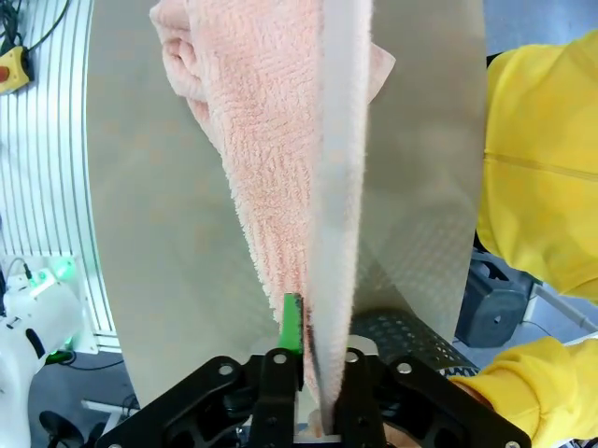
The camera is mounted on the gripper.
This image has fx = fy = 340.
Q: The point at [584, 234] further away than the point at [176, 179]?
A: no
